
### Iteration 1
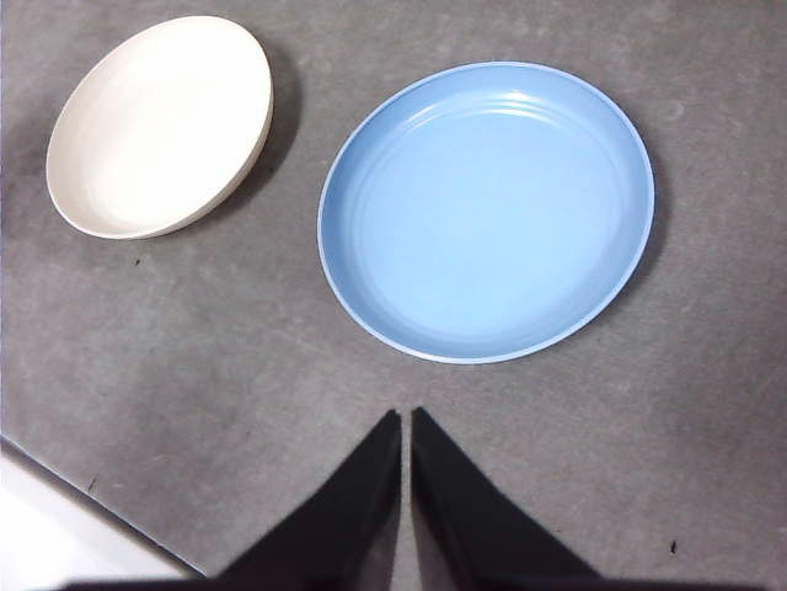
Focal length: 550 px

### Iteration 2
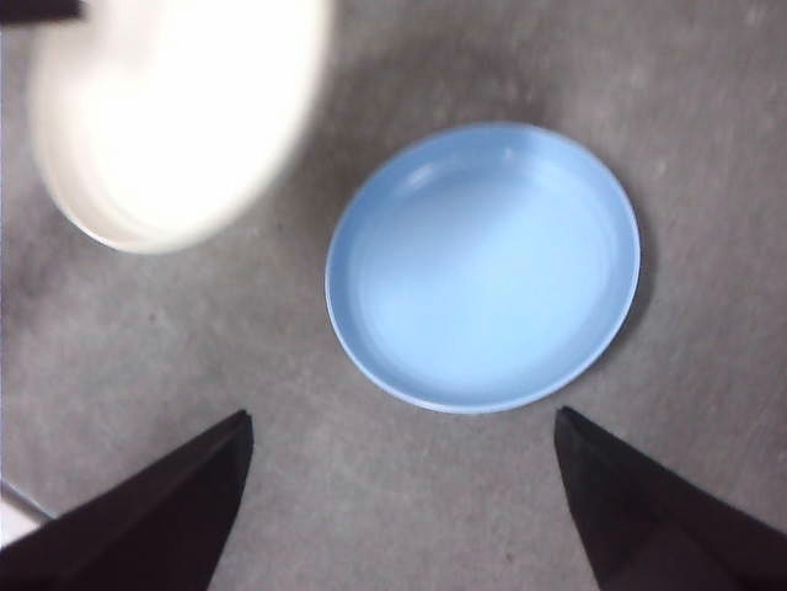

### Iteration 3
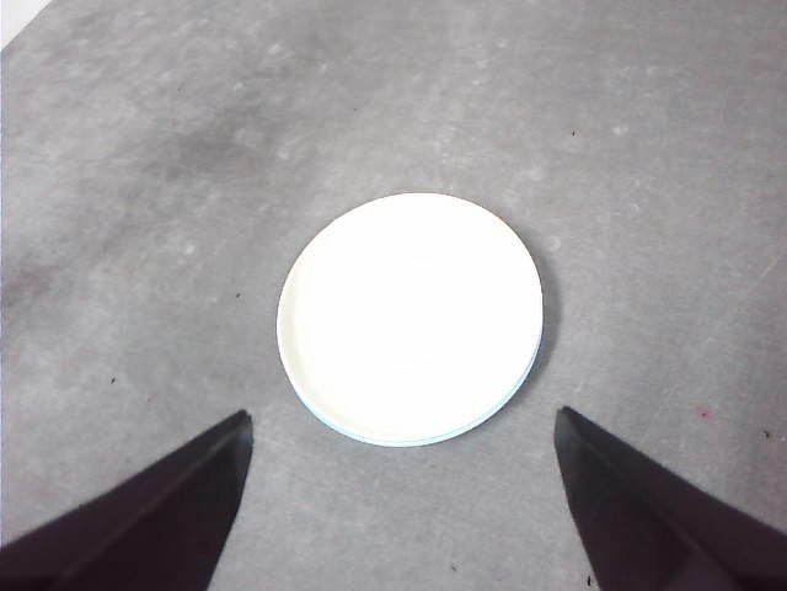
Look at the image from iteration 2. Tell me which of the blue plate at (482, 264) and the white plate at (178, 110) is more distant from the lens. the blue plate
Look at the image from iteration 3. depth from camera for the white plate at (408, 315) 45 centimetres
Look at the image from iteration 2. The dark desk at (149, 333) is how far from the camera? 43 centimetres
